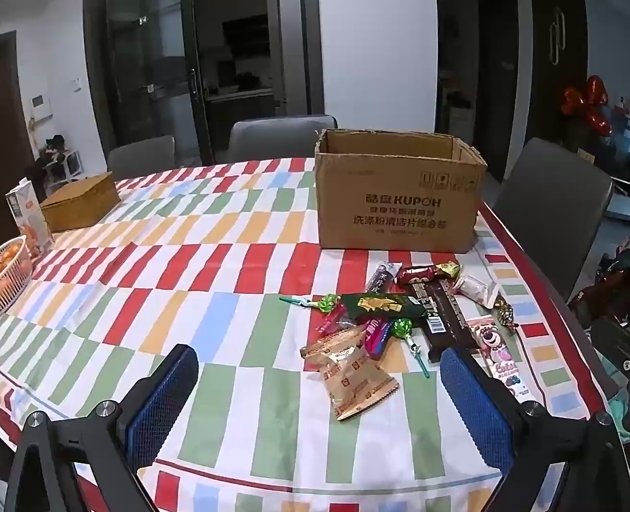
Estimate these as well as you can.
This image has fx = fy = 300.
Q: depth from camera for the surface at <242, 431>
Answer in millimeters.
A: 226 mm
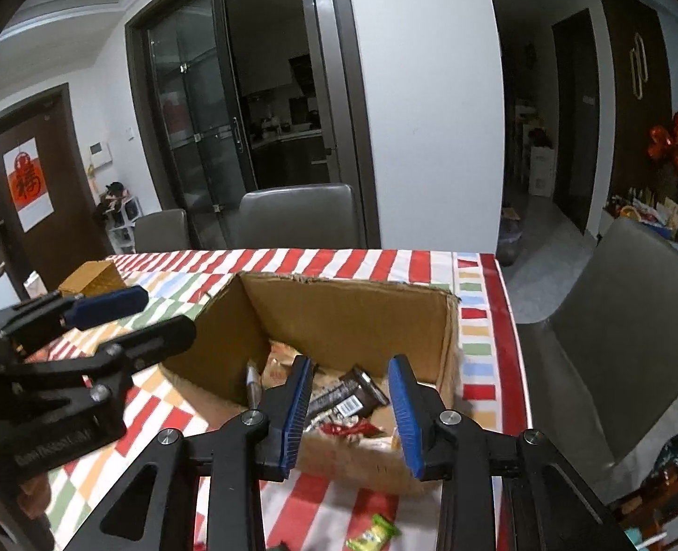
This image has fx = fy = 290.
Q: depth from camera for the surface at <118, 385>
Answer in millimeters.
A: 75 mm
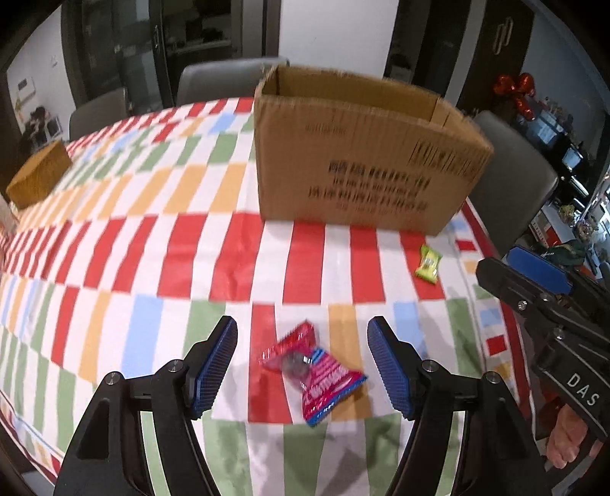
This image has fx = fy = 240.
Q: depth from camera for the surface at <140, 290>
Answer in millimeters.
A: 212 mm
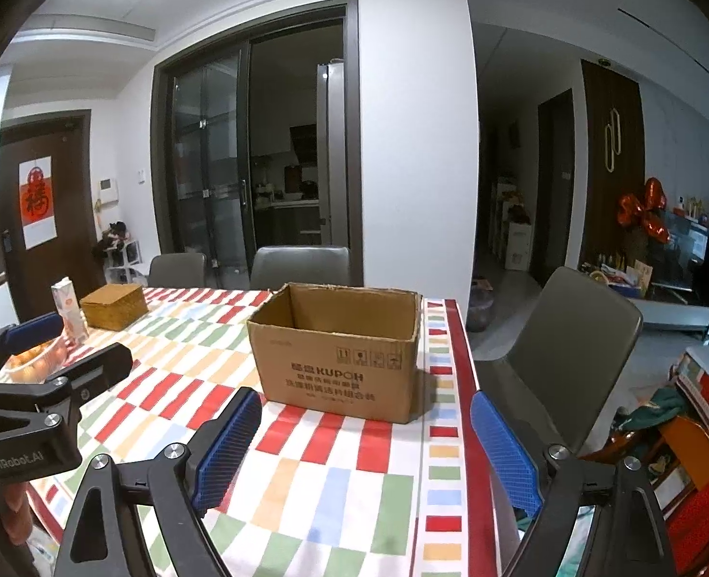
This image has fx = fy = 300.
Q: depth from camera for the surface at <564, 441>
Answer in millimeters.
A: 528 mm
